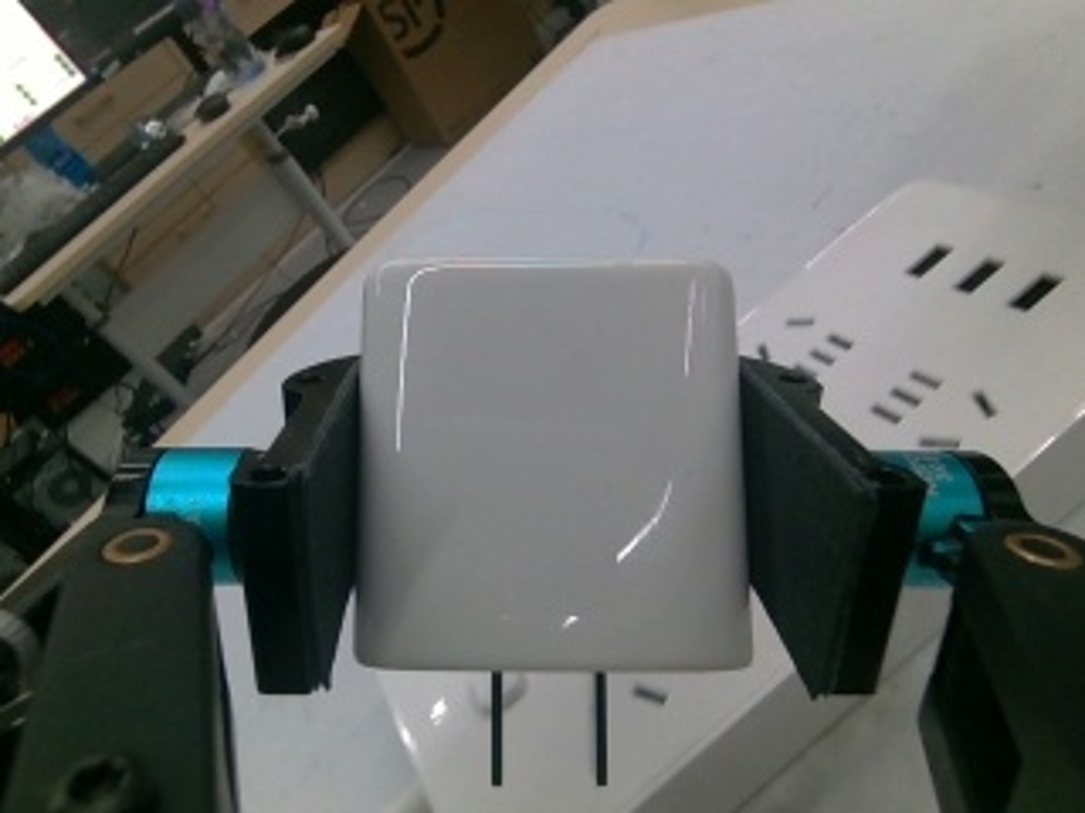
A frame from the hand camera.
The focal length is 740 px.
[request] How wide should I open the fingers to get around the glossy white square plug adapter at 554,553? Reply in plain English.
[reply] Close to 1.6 in.
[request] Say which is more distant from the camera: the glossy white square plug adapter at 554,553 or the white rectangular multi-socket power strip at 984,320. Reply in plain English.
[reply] The white rectangular multi-socket power strip, it's more distant.
